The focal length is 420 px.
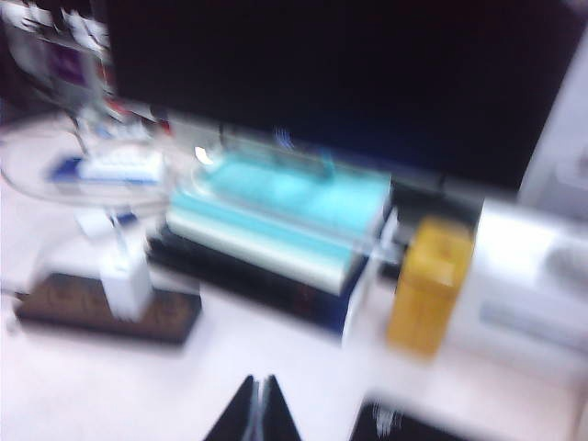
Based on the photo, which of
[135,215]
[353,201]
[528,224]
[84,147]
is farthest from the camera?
[84,147]

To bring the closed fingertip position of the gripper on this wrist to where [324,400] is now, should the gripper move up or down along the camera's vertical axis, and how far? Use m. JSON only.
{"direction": "down", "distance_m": 0.146}

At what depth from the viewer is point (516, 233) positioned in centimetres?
47.0

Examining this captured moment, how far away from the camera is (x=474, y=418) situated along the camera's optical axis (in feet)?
1.369

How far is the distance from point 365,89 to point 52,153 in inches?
26.31

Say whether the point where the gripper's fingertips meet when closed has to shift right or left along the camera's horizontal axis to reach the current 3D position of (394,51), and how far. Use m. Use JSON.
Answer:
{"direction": "right", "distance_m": 0.099}

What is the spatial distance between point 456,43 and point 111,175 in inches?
22.94

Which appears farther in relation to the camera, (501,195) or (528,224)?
(528,224)

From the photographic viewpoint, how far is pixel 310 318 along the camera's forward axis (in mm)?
487

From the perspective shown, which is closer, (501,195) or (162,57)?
(501,195)

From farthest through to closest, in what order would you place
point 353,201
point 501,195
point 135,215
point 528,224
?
point 135,215, point 353,201, point 528,224, point 501,195

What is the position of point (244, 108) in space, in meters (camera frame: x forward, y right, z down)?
(0.500, -0.065, -0.132)

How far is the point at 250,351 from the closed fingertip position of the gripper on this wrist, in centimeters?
39.0

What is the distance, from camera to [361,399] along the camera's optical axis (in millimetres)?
428

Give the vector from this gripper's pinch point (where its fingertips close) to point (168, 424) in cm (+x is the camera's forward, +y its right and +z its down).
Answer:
(30.0, -11.4, 15.6)

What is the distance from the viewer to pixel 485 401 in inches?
17.07

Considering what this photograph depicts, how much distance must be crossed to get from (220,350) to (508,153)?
0.362 m

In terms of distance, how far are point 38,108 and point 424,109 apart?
0.917 meters

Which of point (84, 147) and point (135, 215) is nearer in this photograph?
point (135, 215)

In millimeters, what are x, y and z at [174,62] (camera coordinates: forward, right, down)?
(509, -152, -190)

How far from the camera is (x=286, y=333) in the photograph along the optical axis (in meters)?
0.492

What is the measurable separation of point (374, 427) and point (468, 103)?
0.320 metres

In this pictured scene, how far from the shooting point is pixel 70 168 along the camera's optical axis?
2.393 feet

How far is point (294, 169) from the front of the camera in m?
0.617

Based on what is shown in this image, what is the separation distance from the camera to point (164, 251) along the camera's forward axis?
1.817ft

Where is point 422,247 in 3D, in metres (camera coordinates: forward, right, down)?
(0.428, 0.126, 0.029)

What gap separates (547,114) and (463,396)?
11.37 inches
